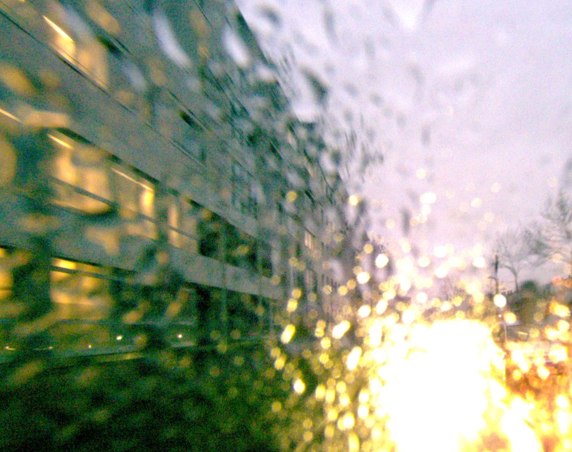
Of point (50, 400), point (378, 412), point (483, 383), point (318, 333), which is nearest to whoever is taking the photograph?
point (378, 412)

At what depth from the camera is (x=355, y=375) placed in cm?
1252

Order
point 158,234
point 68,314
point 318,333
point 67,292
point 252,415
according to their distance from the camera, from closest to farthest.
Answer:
point 252,415 → point 68,314 → point 67,292 → point 158,234 → point 318,333

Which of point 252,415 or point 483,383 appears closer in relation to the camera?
point 252,415

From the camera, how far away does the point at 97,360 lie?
47.3ft

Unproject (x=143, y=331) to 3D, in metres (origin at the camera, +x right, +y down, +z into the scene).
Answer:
(-4.95, 3.93, 17.23)

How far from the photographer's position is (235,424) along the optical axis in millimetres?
6305

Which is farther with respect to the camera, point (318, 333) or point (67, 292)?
point (318, 333)

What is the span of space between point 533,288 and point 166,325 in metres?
13.9

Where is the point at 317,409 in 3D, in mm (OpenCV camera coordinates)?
(549, 3329, 7635)

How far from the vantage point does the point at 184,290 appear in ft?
65.1

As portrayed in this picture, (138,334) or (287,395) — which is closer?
(287,395)

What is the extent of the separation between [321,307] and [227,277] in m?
21.6

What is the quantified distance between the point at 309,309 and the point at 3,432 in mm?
34893

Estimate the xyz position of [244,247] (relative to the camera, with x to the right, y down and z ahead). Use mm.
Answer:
(-2527, 1614, 32594)

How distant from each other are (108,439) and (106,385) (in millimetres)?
5324

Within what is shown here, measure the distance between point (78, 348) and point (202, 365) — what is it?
324 cm

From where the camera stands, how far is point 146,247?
17.5 metres

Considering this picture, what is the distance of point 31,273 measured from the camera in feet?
42.2

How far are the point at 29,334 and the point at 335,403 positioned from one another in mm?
8220

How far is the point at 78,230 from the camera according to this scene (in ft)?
47.8

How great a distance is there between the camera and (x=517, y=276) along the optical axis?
3333cm

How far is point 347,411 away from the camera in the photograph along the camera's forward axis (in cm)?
810
